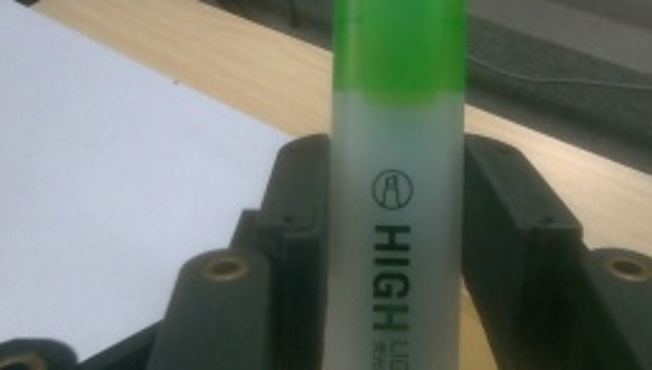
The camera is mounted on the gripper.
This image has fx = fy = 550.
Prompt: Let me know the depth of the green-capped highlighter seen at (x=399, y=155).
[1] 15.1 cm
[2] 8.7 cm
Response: 2

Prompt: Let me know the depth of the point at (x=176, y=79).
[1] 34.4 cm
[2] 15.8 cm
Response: 1

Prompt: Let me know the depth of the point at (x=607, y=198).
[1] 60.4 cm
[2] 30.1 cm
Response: 2

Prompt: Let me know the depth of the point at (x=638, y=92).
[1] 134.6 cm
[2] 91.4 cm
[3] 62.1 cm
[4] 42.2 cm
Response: 1

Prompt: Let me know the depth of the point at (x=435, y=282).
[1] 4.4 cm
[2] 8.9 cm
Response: 2

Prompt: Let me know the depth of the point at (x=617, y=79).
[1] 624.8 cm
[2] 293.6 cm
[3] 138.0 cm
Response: 3

